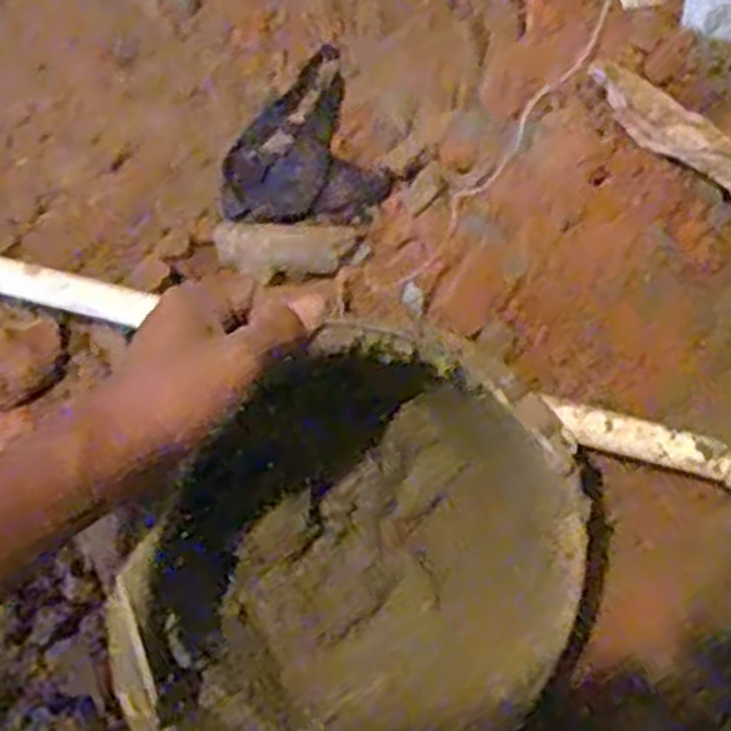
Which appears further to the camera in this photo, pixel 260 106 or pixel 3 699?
pixel 260 106

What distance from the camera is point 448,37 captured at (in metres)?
0.854

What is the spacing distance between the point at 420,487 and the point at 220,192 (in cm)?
30.7

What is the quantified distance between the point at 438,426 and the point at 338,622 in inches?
5.40

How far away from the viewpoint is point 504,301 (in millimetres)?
724

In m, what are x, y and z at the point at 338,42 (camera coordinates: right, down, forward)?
(-0.024, -0.291, 0.865)

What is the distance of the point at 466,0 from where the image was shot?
2.844 ft

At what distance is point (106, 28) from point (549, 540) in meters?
0.599

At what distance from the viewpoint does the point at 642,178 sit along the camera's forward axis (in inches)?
28.50

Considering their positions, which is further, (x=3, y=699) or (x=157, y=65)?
(x=157, y=65)

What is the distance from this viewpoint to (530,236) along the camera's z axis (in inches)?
29.22

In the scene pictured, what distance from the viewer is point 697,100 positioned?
73.4 cm

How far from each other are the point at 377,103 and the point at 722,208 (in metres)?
0.307

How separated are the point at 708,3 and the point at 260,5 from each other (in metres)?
0.398

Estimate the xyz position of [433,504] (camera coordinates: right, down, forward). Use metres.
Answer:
(0.047, 0.089, 0.668)

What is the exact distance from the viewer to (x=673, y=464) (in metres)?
0.652

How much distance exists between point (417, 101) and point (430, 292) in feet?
0.639

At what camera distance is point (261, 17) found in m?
0.875

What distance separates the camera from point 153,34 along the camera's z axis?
0.872m

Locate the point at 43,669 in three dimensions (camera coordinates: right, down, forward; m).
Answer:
(-0.217, 0.203, 0.737)

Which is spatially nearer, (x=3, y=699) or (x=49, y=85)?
(x=3, y=699)
